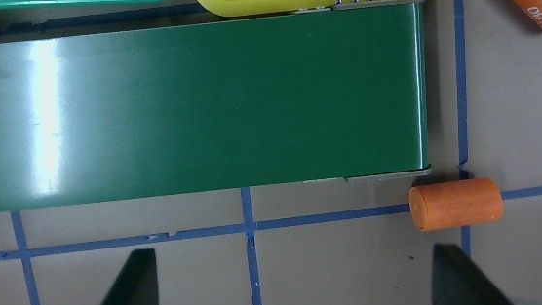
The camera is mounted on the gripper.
Q: For my lab report, what is the width of the orange cylinder located at (x=449, y=205) (cm)? Answer in a sentence.
A: The estimated width of the orange cylinder located at (x=449, y=205) is 4.6 centimeters.
